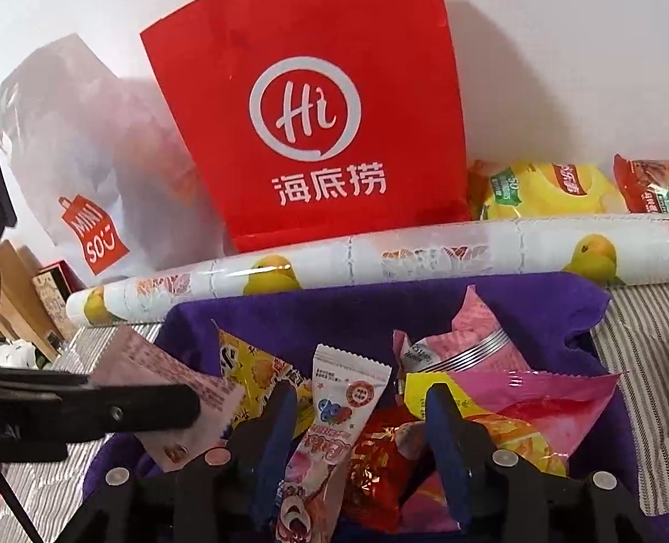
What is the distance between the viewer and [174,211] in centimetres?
32.0

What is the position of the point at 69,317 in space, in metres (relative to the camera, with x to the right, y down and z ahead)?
(-0.360, 0.051, 0.364)

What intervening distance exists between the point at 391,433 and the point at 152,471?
0.591ft

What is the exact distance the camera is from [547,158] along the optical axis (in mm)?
328

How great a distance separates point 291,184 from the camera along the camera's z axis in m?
0.283

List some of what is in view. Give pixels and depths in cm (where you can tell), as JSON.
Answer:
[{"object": "smooth rolled sheet", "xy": [411, 258], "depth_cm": 23.9}, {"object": "long tapered candy packet", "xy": [320, 460], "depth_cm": 14.7}, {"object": "crinkly red foil packet", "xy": [377, 460], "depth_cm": 14.9}, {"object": "thin white plastic bag", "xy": [73, 145]}, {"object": "stiff red paper bag", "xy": [309, 106], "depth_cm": 23.2}, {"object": "shiny pink-and-yellow bag", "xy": [523, 415], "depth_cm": 11.7}]

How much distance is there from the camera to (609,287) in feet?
0.749

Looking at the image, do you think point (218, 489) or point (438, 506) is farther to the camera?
point (438, 506)

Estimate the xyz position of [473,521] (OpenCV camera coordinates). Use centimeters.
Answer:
(3.0, 5.4, 5.6)

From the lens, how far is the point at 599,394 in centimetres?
11.2

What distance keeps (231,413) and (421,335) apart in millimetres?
148

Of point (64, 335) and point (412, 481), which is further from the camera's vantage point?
point (64, 335)

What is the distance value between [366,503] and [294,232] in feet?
0.773

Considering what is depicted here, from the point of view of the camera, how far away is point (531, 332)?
0.193m

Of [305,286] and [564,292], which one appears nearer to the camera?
[564,292]

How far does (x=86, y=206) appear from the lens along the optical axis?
0.947ft

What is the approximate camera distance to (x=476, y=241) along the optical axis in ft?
0.747

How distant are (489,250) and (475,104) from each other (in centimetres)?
19.3
